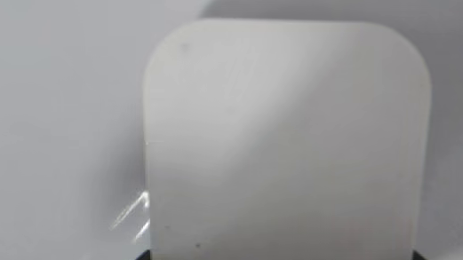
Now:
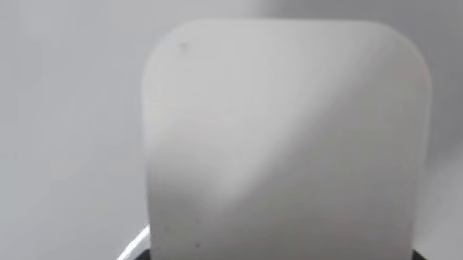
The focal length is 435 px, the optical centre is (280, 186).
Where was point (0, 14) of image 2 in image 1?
out of view
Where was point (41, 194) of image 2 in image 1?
out of view
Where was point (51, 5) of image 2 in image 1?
out of view
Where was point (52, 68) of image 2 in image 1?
out of view
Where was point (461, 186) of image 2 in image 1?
out of view
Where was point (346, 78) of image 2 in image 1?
out of view
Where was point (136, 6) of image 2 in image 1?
out of view
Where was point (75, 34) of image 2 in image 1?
out of view
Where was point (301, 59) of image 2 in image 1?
out of view
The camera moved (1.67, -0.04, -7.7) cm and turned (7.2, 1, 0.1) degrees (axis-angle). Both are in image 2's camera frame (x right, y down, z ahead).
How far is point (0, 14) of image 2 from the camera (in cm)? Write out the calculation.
In image 1: out of view, so can't triangulate
Depth by eye ≈ 19.8 cm
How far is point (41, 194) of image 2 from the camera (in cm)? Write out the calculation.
In image 1: out of view, so can't triangulate
Depth by eye ≈ 22.0 cm
